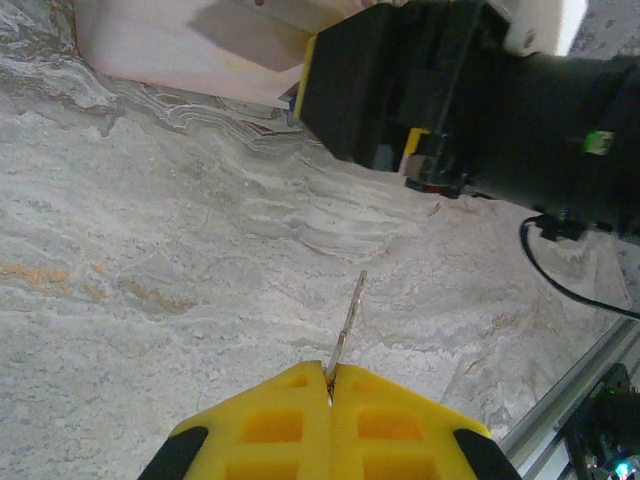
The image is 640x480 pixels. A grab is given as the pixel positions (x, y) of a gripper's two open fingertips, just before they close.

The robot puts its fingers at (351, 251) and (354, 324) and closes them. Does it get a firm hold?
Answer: No

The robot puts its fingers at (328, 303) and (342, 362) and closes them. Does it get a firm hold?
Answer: Yes

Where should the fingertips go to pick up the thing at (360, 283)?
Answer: [[326, 298], [357, 356]]

